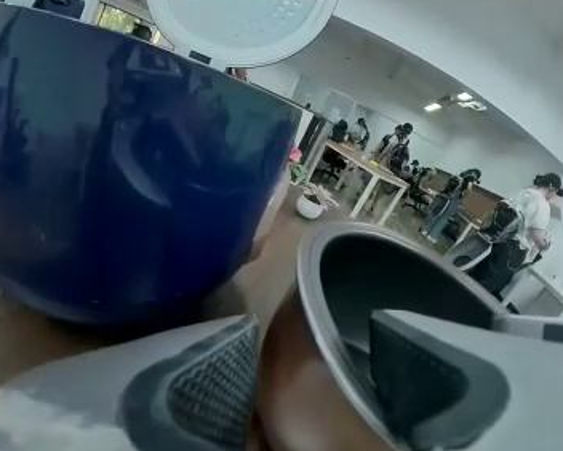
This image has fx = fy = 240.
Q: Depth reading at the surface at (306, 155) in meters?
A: about 2.81 metres
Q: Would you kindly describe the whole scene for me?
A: A gripper with dark, textured pads is close to a round metal pot, with a large glossy blue appliance with an open lid to the left. Behind them is a bright room with white walls and ceiling lights, where several people are standing around tables. A small white pot with a plant also sits nearby.
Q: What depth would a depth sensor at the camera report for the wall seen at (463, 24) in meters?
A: about 1.64 metres
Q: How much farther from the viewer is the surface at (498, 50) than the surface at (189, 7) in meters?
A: about 1.37 metres
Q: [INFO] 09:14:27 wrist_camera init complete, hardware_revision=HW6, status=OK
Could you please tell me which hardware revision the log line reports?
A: Hardware revision HW6
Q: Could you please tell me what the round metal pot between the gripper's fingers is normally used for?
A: It is normally used for holding food while it cooks.
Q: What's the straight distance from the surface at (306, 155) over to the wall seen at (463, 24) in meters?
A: about 2.44 metres
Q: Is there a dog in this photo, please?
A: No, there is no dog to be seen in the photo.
